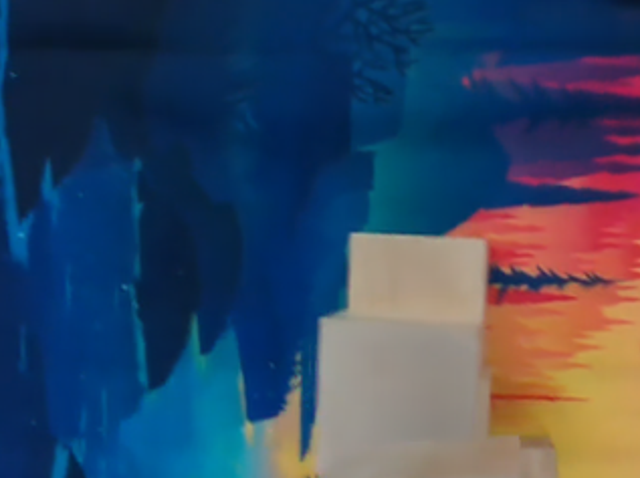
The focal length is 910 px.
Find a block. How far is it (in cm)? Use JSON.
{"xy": [416, 275], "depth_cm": 39.4}
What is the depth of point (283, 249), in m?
0.458
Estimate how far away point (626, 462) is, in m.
0.450
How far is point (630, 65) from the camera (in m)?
0.440
